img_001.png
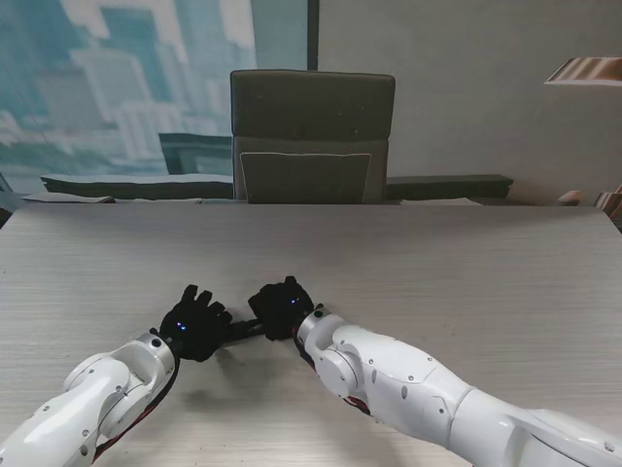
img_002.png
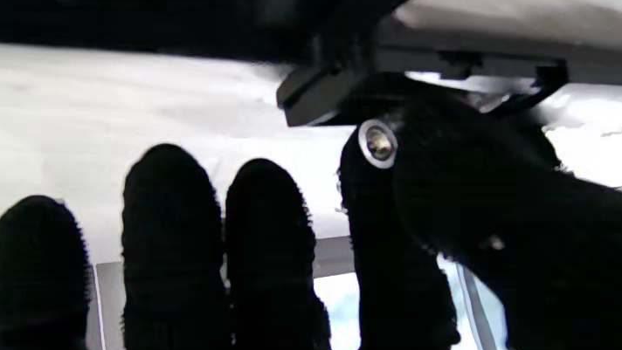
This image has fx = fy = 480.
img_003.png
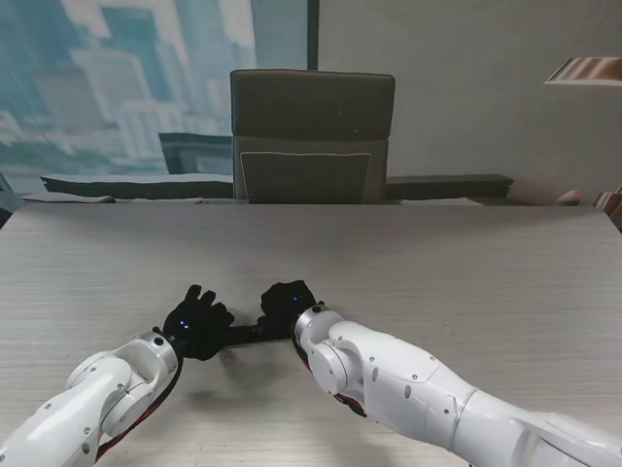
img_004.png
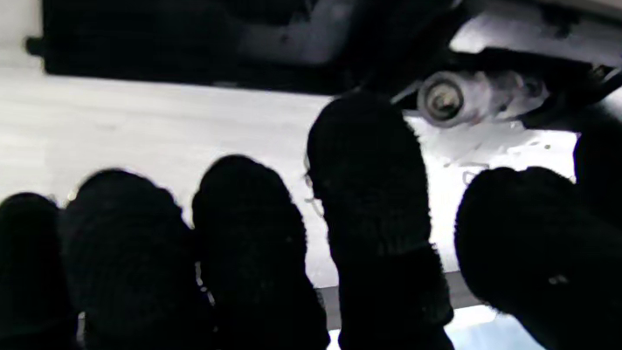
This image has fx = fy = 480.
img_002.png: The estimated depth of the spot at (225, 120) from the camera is thirteen centimetres.
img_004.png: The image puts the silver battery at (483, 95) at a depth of nine centimetres.
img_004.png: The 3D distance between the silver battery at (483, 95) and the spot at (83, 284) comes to eight centimetres.
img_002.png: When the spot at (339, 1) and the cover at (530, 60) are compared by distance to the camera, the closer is the spot at (339, 1).
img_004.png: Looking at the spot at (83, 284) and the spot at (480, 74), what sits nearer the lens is the spot at (83, 284).
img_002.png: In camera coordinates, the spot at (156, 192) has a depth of nine centimetres.
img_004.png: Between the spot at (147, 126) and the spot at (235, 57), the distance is four centimetres.
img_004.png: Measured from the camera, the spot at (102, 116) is ten centimetres away.
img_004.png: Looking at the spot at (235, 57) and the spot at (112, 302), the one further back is the spot at (235, 57).
